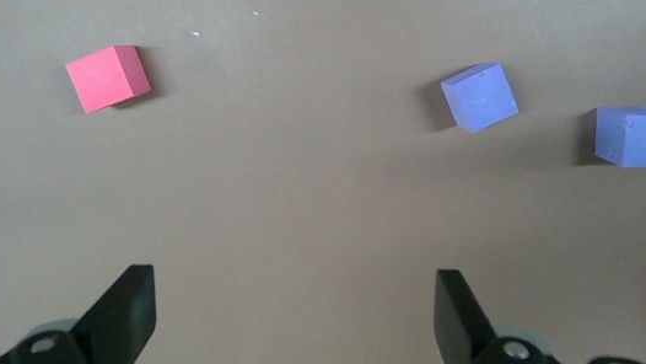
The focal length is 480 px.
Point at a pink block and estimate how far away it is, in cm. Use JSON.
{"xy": [109, 76], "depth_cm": 53.0}
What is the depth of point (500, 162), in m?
0.608
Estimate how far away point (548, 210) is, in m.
0.618
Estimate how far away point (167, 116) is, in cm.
59.6
